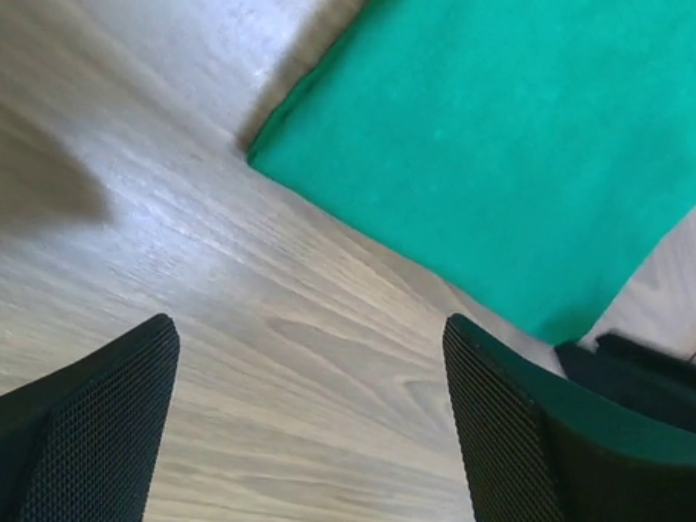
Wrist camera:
Question: am i left of the green cloth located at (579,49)
Return JSON.
Answer: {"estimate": true}

Question: How far back from the lens is the green cloth, in cm? Return JSON.
Answer: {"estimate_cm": 20.6}

